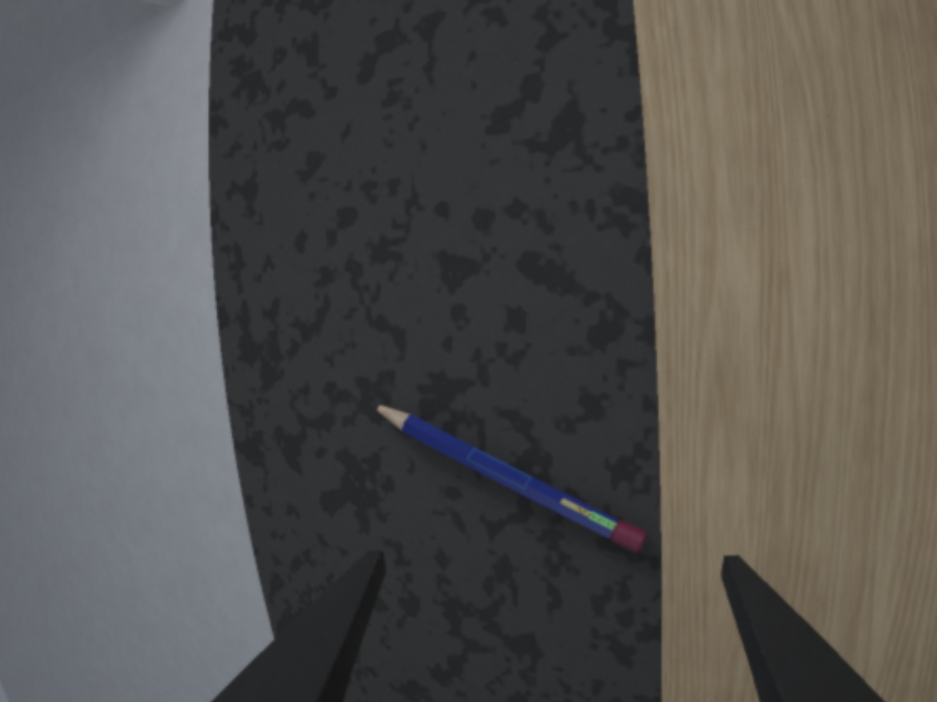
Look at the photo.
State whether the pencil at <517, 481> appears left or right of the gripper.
left
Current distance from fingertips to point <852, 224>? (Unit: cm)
13.0 centimeters
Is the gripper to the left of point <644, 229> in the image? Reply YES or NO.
YES
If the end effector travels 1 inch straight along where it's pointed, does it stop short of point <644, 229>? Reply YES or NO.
YES
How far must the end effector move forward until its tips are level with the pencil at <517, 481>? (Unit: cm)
5.3 centimeters
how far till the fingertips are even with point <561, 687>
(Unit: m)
0.042 meters
